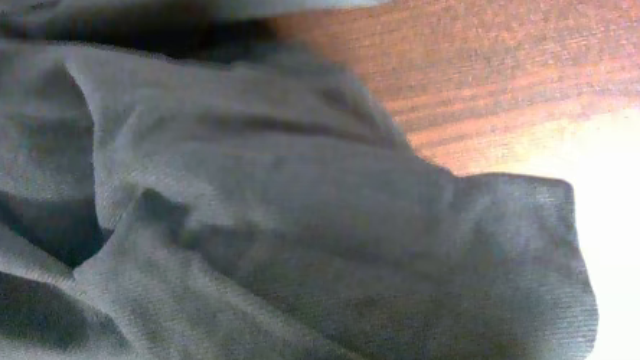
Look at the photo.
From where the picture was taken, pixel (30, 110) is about 8.8 inches away.
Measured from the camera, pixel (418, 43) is 9.2 inches away.
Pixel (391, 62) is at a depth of 9.3 inches.
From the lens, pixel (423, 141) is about 9.6 inches away.
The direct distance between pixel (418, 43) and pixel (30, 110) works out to 7.6 inches.
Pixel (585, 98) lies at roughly 8.9 inches from the camera.
